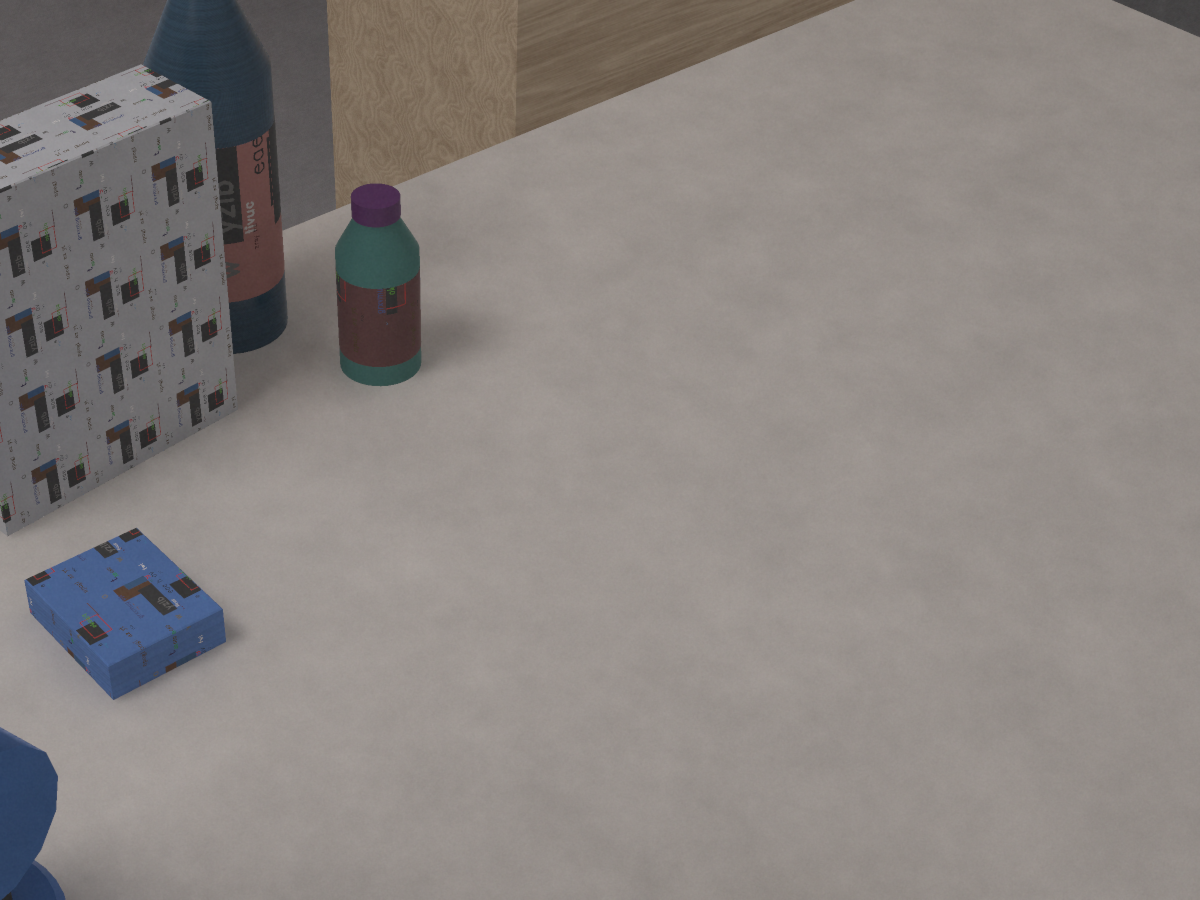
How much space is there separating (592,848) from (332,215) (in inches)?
23.86

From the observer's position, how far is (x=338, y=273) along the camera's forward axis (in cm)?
122.2

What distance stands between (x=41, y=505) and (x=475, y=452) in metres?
0.256

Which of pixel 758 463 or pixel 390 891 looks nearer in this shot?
pixel 390 891

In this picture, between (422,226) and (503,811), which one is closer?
(503,811)

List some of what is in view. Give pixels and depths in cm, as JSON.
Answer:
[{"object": "bottle", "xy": [378, 290], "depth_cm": 121.3}]

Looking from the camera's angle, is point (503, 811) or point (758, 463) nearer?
point (503, 811)

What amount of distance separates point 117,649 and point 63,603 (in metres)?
0.048

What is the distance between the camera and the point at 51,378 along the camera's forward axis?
1100 millimetres

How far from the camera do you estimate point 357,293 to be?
3.991 feet

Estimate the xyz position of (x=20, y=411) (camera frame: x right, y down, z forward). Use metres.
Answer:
(-0.319, -0.021, 1.093)

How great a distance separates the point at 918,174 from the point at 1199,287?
0.229 meters

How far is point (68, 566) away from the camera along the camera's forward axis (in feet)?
3.521

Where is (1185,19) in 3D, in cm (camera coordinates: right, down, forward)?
(95.1, -70.0, 322.7)

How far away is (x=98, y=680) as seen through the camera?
103.6 centimetres

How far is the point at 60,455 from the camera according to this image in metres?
1.131

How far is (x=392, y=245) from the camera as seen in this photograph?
3.952 feet

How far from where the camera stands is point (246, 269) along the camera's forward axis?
1.243m
